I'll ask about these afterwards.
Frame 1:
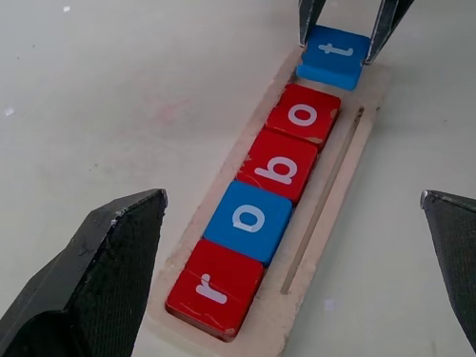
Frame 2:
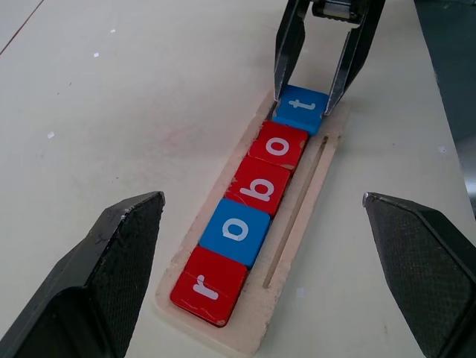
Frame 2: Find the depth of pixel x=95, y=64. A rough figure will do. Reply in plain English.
Looks like 26 cm.
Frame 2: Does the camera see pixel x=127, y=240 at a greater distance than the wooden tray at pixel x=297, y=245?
No.
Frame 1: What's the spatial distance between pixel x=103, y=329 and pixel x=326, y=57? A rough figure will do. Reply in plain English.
16 cm
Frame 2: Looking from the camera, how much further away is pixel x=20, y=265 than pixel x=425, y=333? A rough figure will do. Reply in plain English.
10 cm more distance.
